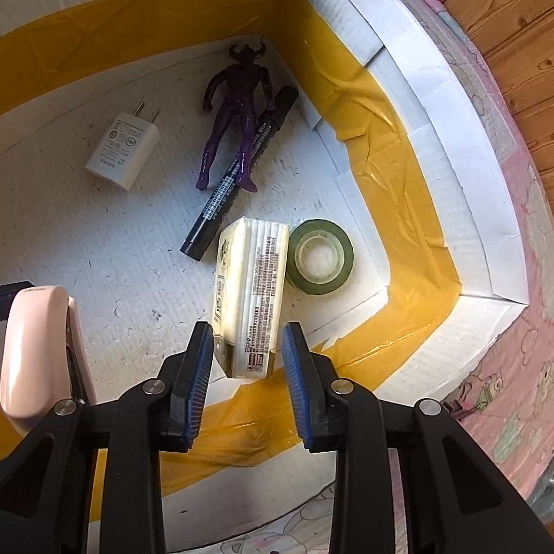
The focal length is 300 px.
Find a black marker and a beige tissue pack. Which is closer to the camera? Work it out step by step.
Black marker: pixel (207, 219), depth ≈ 17.0 cm
Beige tissue pack: pixel (252, 298), depth ≈ 13.1 cm
Depths: 13.1 < 17.0
Closer: beige tissue pack
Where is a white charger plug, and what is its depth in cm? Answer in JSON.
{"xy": [124, 150], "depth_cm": 15.6}
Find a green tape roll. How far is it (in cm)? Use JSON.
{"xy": [319, 256], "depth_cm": 18.6}
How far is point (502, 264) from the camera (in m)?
0.090
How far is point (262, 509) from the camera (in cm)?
6.6
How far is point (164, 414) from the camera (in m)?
0.072
